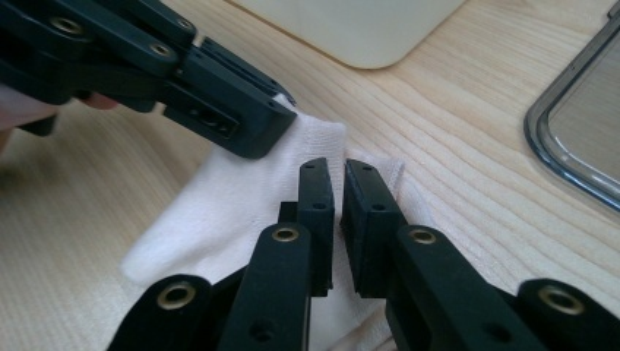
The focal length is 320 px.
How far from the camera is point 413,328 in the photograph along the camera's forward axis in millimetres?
62

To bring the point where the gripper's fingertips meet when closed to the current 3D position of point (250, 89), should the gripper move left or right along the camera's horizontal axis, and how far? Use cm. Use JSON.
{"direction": "left", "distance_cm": 2.8}

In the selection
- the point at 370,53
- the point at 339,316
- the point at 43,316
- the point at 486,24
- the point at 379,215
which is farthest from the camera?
the point at 486,24

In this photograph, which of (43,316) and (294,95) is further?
(294,95)

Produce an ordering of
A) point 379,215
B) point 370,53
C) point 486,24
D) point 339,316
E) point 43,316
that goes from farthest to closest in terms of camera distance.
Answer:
point 486,24 → point 370,53 → point 43,316 → point 339,316 → point 379,215

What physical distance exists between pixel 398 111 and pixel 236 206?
0.10 metres

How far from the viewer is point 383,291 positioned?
7.5 centimetres

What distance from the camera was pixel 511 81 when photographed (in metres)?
0.17

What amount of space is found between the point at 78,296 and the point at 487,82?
219 mm

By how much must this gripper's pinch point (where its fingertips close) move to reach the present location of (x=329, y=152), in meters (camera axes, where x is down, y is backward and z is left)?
(-0.015, -0.003, 0.002)

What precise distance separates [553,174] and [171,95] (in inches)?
6.32

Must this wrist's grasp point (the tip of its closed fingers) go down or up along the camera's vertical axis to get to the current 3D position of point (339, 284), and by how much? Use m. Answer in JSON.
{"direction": "down", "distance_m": 0.027}

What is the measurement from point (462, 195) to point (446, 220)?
0.58 inches

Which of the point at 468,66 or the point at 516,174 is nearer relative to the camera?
the point at 516,174

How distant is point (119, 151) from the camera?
163 millimetres

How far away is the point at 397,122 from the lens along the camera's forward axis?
0.532 feet

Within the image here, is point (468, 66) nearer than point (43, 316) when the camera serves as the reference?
No

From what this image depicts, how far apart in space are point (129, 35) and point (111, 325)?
0.11 meters

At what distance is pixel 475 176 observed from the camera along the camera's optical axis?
14.4 centimetres

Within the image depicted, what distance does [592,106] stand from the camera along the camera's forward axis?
15.9 centimetres

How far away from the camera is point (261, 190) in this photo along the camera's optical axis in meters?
0.11

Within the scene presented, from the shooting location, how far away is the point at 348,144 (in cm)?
15.7

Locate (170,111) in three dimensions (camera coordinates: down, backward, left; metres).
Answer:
(-0.020, -0.102, 0.045)

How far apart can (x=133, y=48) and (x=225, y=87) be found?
0.089ft

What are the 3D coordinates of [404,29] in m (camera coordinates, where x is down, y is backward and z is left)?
(-0.074, -0.162, -0.049)

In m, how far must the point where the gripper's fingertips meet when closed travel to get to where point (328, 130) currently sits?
0.02

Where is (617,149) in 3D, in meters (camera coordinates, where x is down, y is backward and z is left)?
(-0.012, -0.146, -0.142)
